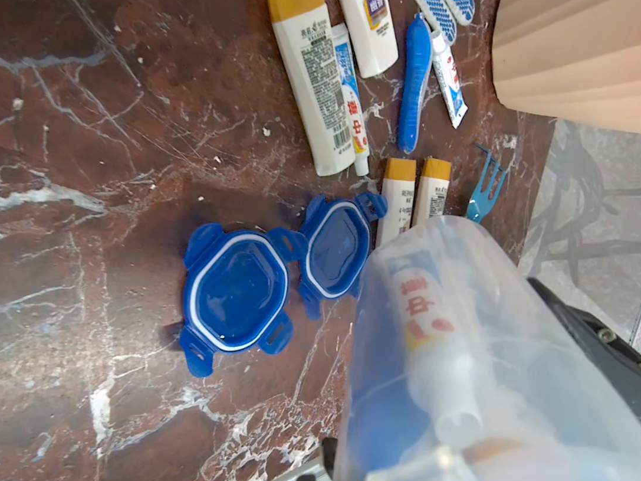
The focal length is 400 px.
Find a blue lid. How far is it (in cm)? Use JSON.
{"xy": [335, 228], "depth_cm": 35.0}
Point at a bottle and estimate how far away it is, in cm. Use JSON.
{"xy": [300, 16], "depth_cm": 24.6}
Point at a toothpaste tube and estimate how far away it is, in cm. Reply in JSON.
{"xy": [441, 54], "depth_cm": 37.7}
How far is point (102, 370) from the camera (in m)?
0.23
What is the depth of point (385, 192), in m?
0.37
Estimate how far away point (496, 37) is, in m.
0.46
